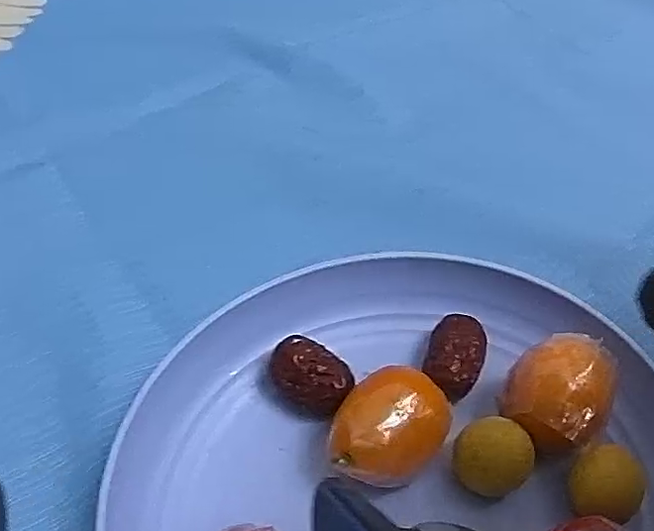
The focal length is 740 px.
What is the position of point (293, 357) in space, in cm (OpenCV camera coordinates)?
(-1.1, 3.2, 25.5)

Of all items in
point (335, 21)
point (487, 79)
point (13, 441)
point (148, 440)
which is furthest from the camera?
point (335, 21)

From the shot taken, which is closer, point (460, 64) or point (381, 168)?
point (381, 168)

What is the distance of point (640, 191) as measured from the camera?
344mm

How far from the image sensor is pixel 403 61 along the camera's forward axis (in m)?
0.418

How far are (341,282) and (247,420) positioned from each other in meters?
0.063

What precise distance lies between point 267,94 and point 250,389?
193 millimetres

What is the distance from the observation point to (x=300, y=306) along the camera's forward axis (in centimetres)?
27.4

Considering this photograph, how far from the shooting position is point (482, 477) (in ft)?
0.752

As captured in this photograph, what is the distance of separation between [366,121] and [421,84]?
48 mm

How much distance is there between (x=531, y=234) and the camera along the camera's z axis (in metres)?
0.326

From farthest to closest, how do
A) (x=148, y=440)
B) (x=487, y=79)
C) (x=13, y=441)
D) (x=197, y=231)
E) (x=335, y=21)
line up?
1. (x=335, y=21)
2. (x=487, y=79)
3. (x=197, y=231)
4. (x=13, y=441)
5. (x=148, y=440)

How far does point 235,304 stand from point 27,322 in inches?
3.98

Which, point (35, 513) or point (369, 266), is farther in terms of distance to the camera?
point (369, 266)

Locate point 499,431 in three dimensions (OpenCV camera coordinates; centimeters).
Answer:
(5.8, 5.2, 23.2)

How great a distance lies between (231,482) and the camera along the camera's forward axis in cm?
23.9

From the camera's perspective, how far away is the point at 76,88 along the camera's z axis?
1.330 ft

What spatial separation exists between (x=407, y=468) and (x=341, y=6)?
12.88 inches

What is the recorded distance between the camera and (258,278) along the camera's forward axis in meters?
0.312

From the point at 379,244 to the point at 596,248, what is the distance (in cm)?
10.0

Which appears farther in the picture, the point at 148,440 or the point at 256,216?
the point at 256,216

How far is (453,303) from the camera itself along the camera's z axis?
0.282 m

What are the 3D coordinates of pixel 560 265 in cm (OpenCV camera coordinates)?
(10.3, -0.1, 31.2)
